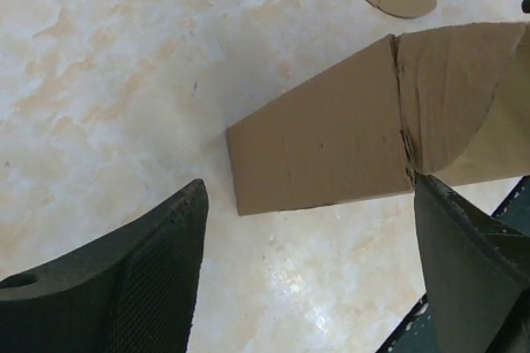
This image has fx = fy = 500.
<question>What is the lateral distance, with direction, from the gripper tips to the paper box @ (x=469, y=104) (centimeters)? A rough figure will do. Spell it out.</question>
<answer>right: five centimetres</answer>
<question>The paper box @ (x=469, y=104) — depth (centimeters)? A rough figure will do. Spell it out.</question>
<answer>sixteen centimetres</answer>
